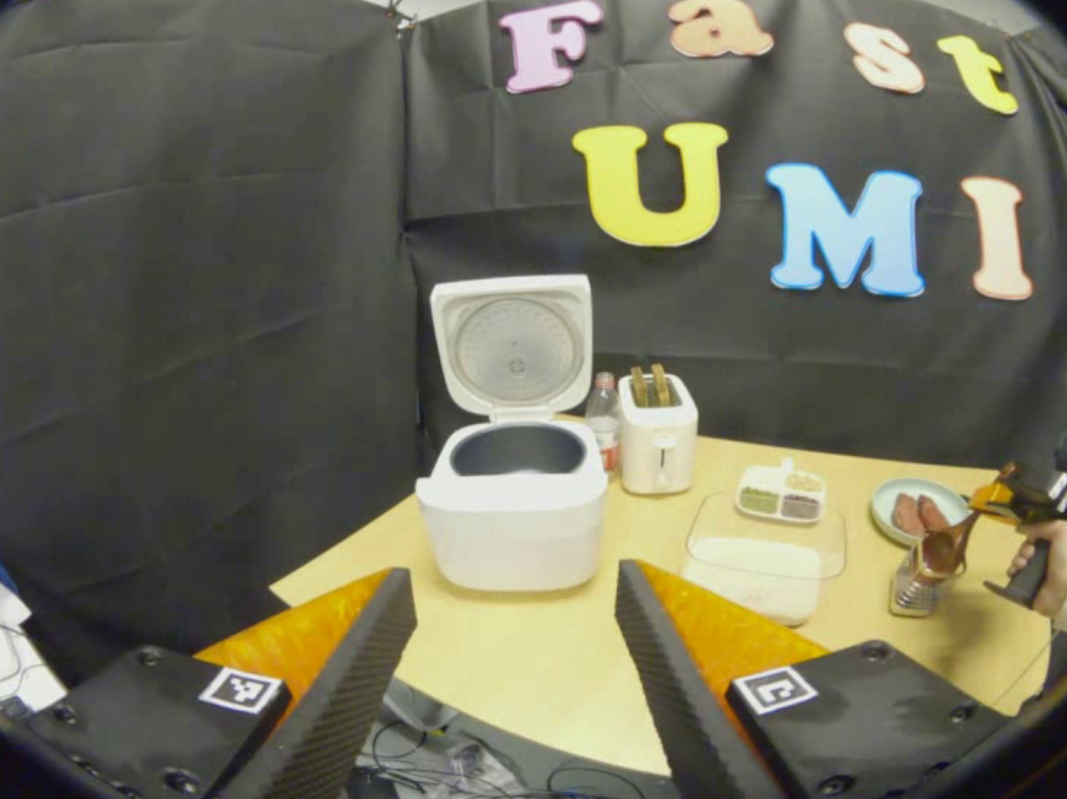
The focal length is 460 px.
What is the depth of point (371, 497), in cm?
123.2
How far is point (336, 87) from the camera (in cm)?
99.5
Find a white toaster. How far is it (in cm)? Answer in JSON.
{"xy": [658, 434], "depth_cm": 77.9}
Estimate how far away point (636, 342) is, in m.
1.13
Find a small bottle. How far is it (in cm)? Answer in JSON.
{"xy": [604, 417], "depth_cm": 84.7}
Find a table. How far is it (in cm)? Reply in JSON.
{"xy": [543, 657], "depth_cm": 47.4}
